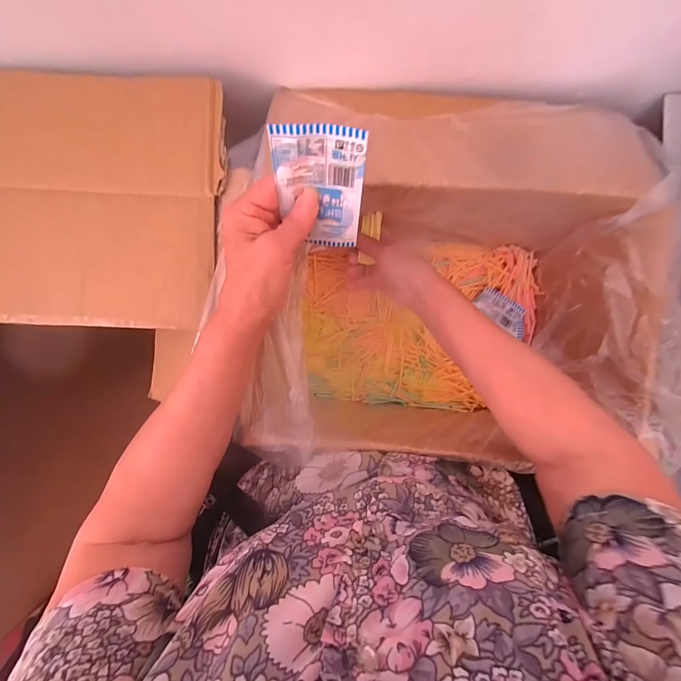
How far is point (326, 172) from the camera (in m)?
0.25
